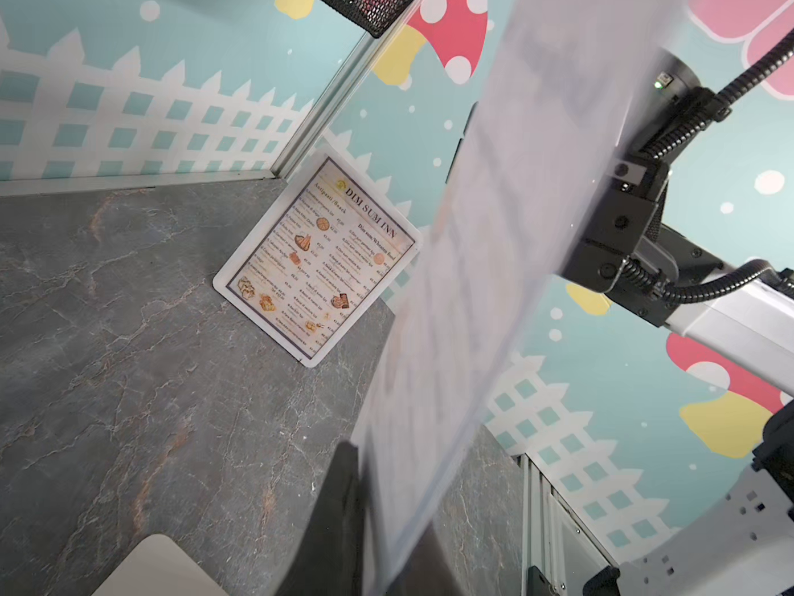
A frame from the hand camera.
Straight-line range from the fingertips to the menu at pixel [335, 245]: 373 mm.
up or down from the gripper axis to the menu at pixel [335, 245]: Down.
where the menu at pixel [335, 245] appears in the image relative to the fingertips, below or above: Above.
